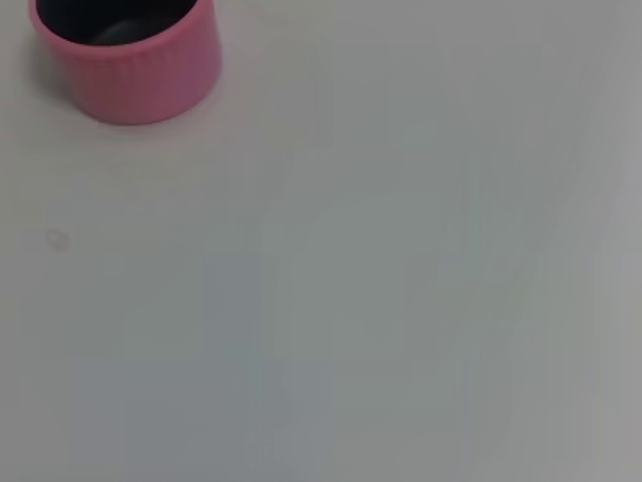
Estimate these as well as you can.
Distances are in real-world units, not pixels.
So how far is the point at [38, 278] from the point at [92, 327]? 1.6 in
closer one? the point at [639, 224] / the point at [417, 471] the point at [417, 471]
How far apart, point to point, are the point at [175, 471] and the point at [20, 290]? 4.7 in
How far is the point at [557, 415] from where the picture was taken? 15.4 in
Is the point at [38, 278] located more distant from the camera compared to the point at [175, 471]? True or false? true
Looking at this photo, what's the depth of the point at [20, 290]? 17.7 in
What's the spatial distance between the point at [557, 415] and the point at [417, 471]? 2.4 in
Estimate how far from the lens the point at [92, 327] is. 17.1 in
